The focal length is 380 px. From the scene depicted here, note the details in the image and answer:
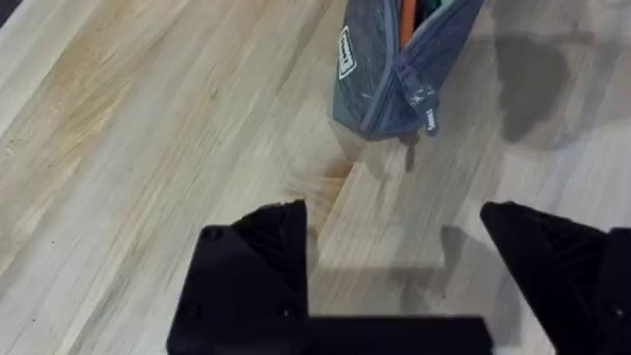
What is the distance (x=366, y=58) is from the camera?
0.917 ft

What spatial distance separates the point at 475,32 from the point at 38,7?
44.5cm

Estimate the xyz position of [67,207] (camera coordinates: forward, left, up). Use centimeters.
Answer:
(33.5, 22.0, -2.7)

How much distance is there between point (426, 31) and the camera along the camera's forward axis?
10.08 inches

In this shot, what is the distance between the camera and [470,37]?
348 mm

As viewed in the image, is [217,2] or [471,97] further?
[217,2]

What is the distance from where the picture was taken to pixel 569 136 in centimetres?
31.3

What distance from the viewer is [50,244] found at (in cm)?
32.7

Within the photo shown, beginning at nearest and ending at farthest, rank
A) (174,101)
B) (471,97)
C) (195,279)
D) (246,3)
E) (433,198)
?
1. (195,279)
2. (433,198)
3. (471,97)
4. (174,101)
5. (246,3)

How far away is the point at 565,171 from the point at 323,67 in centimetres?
21.7

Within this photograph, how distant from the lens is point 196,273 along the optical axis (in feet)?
0.46

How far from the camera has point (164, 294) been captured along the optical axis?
305 millimetres

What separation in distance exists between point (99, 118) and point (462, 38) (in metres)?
0.32

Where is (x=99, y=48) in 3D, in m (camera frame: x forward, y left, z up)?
(0.383, 0.217, 0.130)

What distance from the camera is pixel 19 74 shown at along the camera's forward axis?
38.3cm

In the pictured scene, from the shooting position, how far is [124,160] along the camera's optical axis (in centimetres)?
34.4

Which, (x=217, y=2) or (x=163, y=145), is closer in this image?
(x=163, y=145)

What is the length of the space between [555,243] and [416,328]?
9.6 cm

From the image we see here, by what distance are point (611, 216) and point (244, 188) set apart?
28.5cm

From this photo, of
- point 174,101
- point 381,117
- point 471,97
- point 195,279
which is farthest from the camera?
point 174,101

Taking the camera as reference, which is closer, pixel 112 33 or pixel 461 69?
pixel 461 69

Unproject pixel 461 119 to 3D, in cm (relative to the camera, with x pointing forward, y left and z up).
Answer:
(32.6, -12.2, 4.8)

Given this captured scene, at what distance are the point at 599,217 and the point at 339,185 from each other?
0.20 meters
